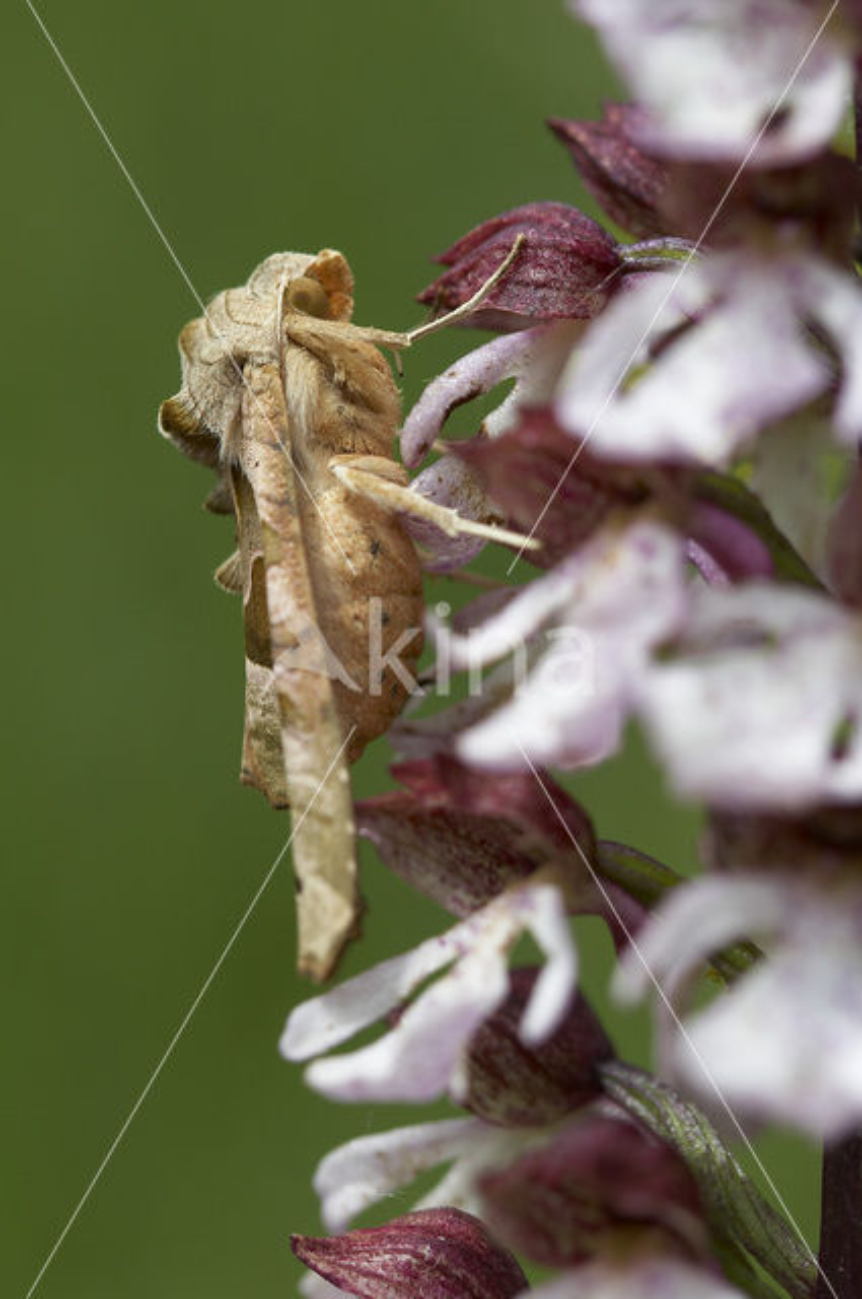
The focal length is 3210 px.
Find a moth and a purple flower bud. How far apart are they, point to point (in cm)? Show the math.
Moth: at (311, 547), depth ≈ 12.9 cm
Purple flower bud: at (469, 831), depth ≈ 10.8 cm
Difference across the image ≈ 1.2 cm
Depth difference = 12.9 − 10.8 = 2.1 cm
Straight-line distance = √(difference across the image² + depth difference²) = √(1.2² + 2.1²) = 2.4 cm
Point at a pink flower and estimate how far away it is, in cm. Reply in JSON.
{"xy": [439, 1003], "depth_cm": 10.1}
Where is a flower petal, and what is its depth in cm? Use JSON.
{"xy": [692, 366], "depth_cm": 9.4}
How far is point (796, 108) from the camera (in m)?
0.095
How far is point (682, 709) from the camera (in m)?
0.090
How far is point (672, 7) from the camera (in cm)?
9.6
